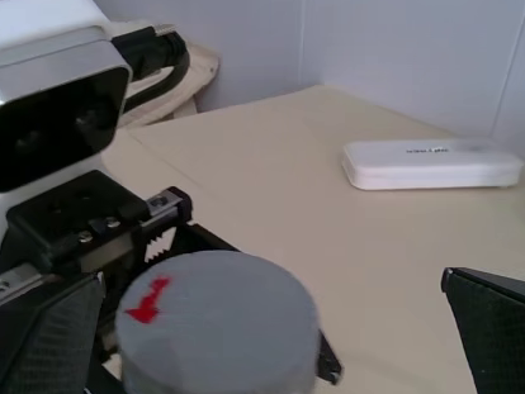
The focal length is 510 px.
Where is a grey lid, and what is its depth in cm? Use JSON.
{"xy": [227, 347], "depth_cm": 11.6}
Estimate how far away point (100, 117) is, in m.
0.14
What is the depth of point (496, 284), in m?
0.09
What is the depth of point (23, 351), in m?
0.07
